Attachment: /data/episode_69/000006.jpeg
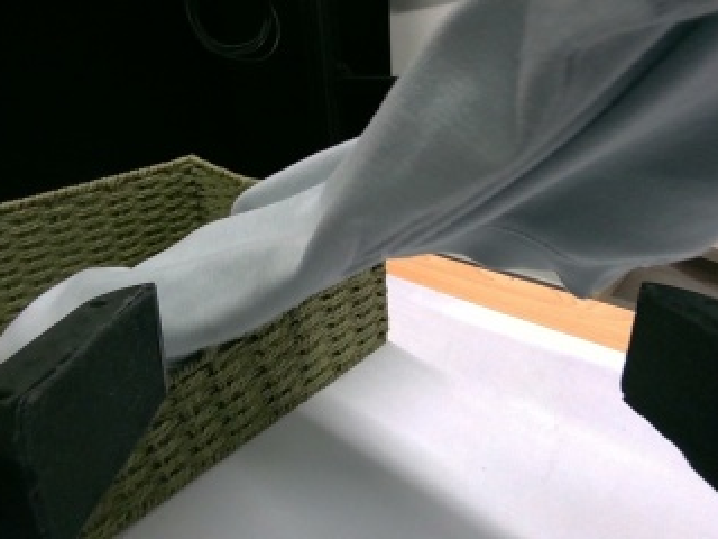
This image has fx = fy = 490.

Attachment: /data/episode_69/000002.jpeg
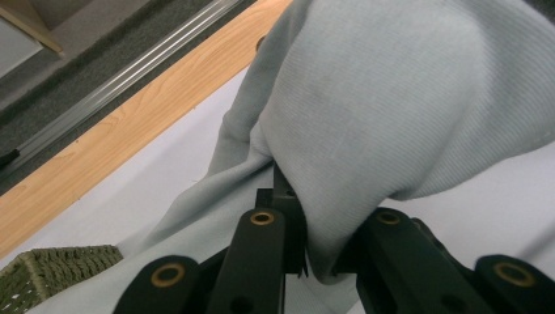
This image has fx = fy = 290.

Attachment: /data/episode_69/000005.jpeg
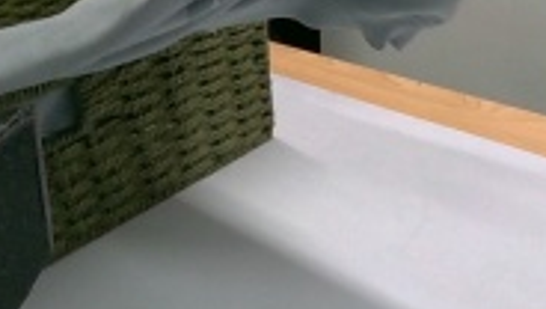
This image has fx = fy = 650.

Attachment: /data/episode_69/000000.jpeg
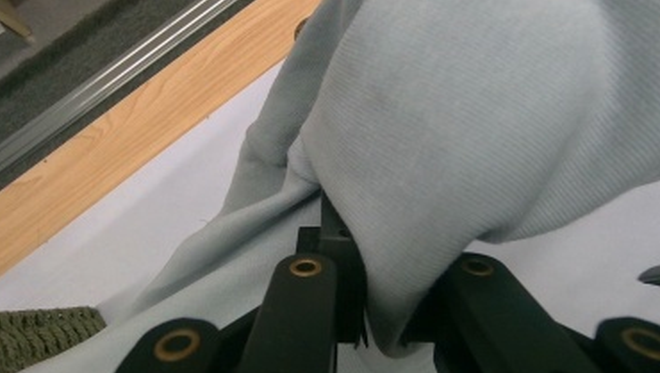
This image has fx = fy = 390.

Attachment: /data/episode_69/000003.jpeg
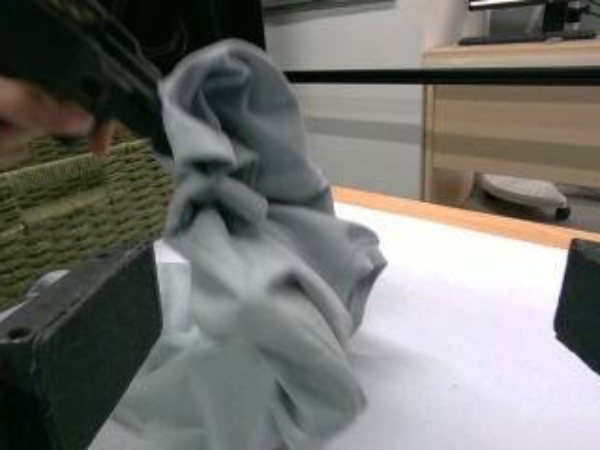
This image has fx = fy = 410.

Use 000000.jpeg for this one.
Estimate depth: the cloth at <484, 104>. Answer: About 6.7 centimeters.
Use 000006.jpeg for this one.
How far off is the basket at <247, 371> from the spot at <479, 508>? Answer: Roughly 14.3 centimeters.
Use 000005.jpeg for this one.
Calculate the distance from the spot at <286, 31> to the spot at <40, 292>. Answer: Somewhere around 129.7 centimeters.
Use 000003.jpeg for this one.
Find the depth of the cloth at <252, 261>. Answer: I'd estimate 21.1 centimeters.
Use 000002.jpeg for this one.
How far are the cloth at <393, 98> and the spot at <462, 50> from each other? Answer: 1.8 centimeters or so.
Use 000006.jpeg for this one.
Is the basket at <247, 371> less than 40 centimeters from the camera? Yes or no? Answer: Yes.
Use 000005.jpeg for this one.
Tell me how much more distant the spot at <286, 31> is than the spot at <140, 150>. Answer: 119.1 centimeters, approximately.
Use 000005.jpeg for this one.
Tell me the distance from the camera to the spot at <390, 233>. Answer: Depth: 37.6 centimeters.
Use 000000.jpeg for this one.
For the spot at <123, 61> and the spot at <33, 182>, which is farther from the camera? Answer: I think the spot at <123, 61>.
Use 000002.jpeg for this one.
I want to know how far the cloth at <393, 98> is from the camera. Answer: The camera is 6.7 centimeters from the cloth at <393, 98>.
